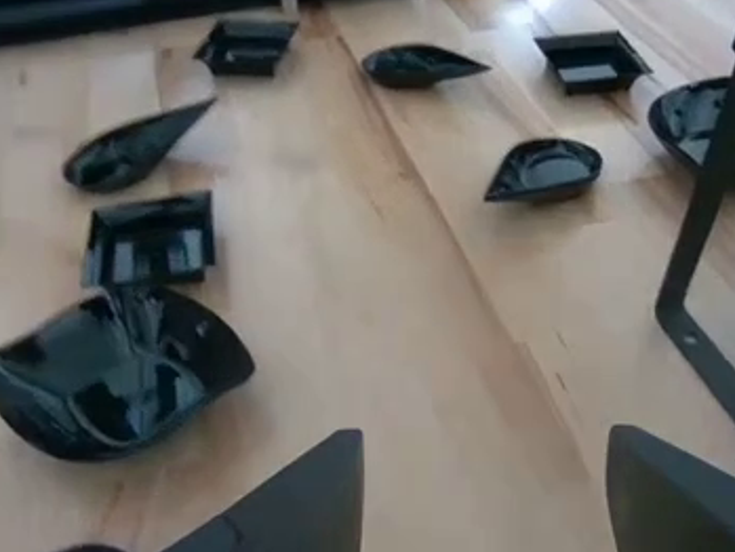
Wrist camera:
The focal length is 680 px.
Q1. What size is the leaf-shaped plate at <116, 159> along its longest edge? Tell me briefly.
A1. around 7.9 cm

Q2. Taking depth into account, what's the distance between the small square plate at <148, 247> and the leaf-shaped plate at <116, 159>? Tell me briefly.
A2. roughly 8.3 cm

